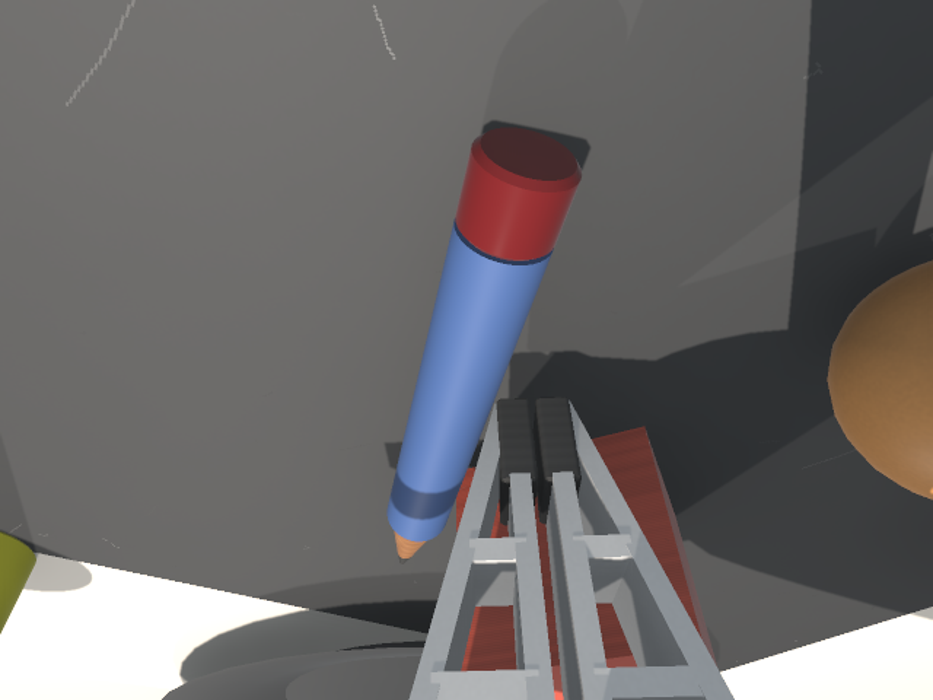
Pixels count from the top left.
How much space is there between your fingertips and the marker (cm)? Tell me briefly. Looks like 3.2 cm.
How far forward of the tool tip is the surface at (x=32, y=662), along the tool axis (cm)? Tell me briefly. Something like 0.9 cm.
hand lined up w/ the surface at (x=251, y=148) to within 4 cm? No.
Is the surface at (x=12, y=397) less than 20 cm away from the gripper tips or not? Yes.
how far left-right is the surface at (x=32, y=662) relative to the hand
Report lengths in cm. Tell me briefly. Around 19.7 cm left.
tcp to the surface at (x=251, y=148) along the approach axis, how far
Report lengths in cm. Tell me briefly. 1.3 cm in the pointing direction.
